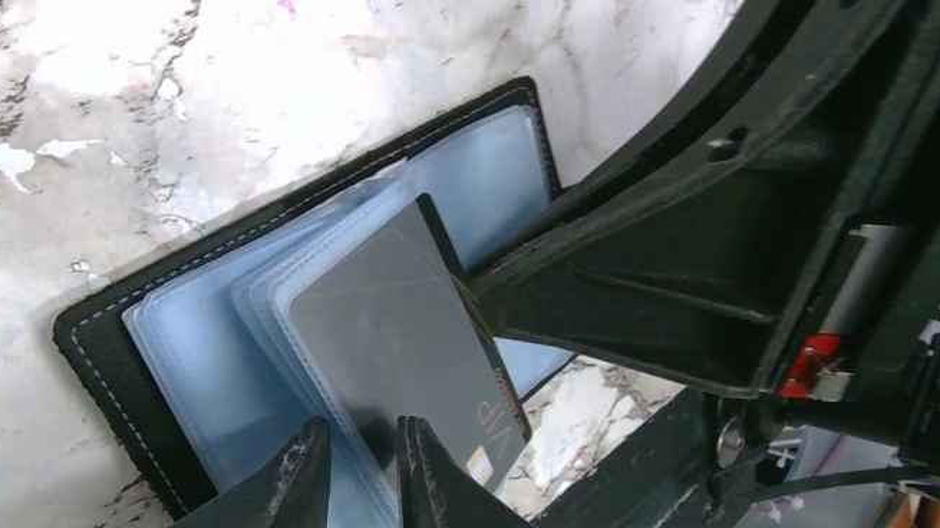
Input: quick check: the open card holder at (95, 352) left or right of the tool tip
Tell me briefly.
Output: Should be left.
